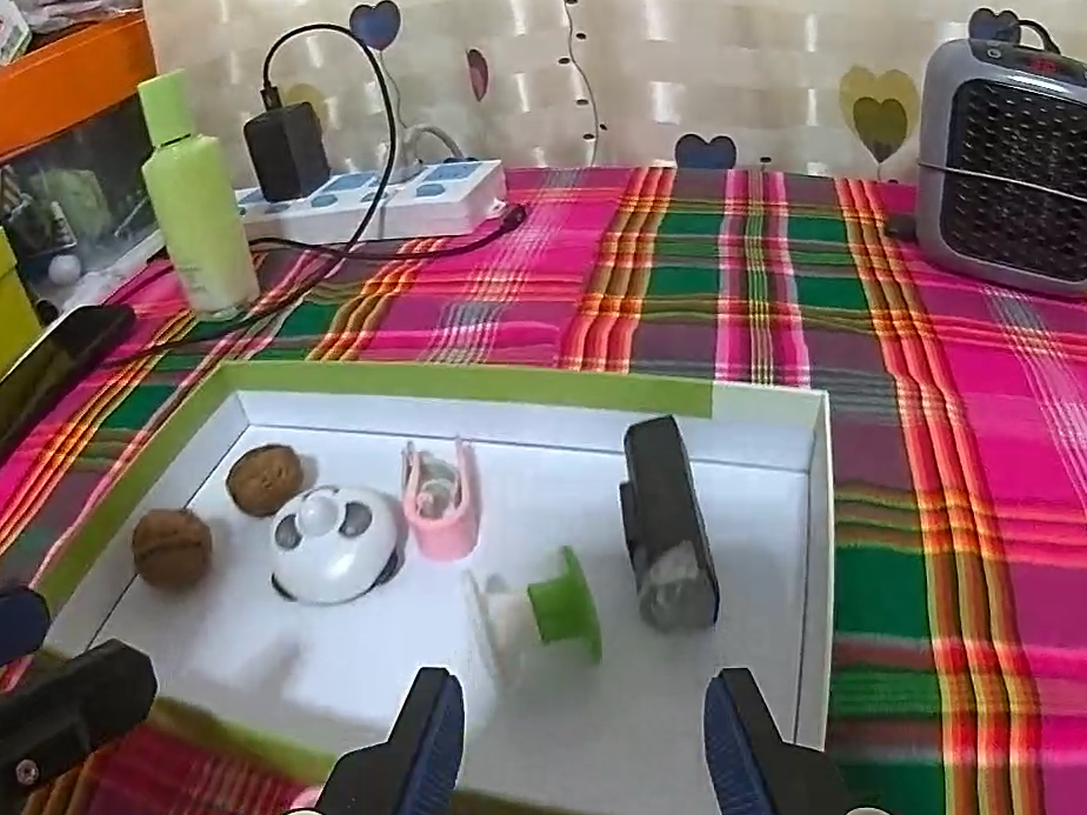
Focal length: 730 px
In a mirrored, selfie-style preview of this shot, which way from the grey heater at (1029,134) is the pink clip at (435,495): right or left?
Right.
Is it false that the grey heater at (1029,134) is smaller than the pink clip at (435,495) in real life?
Yes.
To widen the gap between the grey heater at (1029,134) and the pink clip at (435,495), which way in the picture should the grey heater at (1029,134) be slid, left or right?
Right.
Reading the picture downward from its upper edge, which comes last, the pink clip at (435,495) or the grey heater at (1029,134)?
The pink clip.
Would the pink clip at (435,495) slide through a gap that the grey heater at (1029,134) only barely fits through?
Yes.
